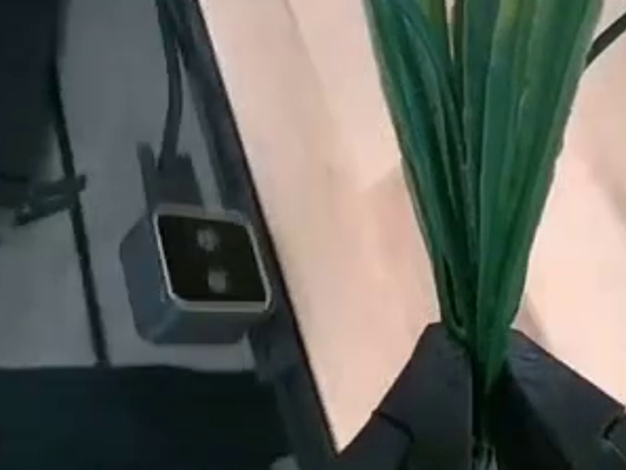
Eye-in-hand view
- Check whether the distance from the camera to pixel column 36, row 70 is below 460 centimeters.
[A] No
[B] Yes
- [B]
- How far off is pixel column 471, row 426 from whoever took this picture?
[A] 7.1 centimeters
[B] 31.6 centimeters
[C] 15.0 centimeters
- [A]
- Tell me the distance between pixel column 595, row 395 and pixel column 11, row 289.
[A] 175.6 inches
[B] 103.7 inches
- [B]
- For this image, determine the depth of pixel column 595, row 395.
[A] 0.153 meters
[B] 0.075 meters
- [B]
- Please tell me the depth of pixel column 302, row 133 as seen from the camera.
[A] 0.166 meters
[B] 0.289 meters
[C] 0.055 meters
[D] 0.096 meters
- [B]
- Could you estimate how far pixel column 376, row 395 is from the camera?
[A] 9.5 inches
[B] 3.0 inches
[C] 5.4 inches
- [A]
